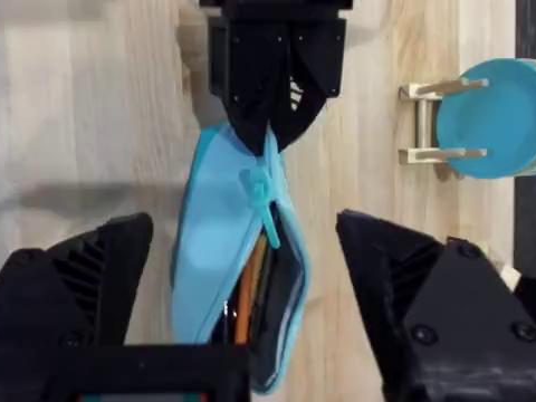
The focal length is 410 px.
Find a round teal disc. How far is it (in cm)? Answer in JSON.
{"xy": [498, 117], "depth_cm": 38.9}
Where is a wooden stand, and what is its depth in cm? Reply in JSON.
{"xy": [421, 94], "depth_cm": 42.4}
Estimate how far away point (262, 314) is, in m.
0.347
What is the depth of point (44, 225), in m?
0.334
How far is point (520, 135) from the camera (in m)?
0.371
